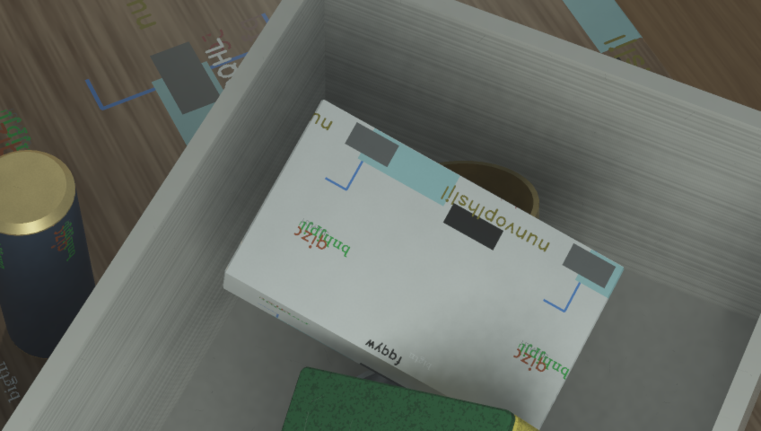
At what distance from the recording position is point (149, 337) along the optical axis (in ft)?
3.225

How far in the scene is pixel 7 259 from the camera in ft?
3.279

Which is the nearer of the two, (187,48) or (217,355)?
(217,355)

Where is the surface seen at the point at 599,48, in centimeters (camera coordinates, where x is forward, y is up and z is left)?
(122.0, 10.6, -13.8)

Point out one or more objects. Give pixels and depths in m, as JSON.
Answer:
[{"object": "can", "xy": [40, 250], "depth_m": 0.993}]

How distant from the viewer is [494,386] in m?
0.905

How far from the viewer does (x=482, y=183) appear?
1.052 meters

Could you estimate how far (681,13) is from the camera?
227.9cm

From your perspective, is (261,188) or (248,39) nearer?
(261,188)

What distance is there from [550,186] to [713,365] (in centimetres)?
13.6

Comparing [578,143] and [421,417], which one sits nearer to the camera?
[421,417]

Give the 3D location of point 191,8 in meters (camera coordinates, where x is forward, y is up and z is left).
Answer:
(1.232, 0.132, 0.120)

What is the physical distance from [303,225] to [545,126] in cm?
19.6

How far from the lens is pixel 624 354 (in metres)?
1.091

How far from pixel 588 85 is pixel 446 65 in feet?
0.275

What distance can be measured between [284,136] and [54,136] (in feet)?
0.579

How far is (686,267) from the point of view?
1094 mm

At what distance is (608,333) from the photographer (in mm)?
1099
